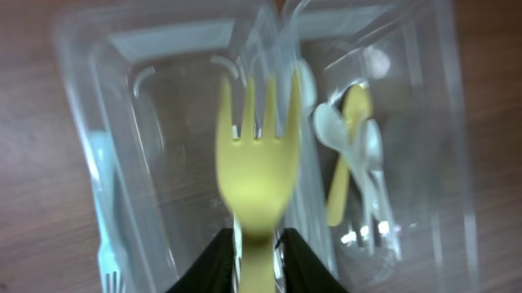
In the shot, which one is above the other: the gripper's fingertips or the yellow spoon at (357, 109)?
the yellow spoon at (357, 109)

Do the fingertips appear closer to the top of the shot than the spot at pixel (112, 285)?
yes

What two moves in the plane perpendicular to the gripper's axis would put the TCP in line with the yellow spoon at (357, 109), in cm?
right 10.8 cm; down 2.0 cm

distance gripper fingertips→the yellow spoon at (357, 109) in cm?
around 24.1 cm

